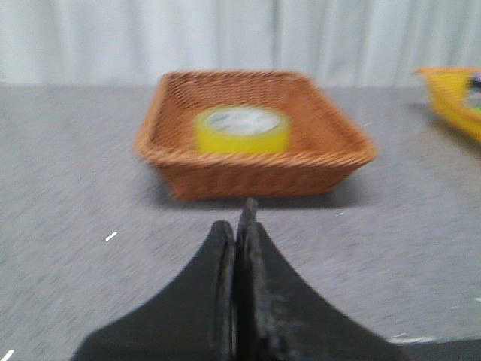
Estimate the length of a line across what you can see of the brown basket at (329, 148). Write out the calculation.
Real size ≈ 23.9 cm
Edges: (136, 137), (360, 131)
Size in the image = sqrt((360 - 136)^2 + (137 - 131)^2) = 224 px
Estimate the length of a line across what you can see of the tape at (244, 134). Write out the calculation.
Real size ≈ 10.4 cm
Edges: (195, 129), (288, 129)
Size in the image = 288 - 195 = 93 px
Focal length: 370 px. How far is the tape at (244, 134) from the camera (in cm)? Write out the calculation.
Distance from the camera = focal length * real size / size in the image = 370 * 10.4 / 93 = 41.4 cm
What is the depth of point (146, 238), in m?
0.335
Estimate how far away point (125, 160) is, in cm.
46.9
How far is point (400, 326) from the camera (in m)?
0.256
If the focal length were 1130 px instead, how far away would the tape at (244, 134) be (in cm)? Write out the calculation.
Distance from the camera = focal length * real size / size in the image = 1130 * 10.4 / 93 = 126.4 cm
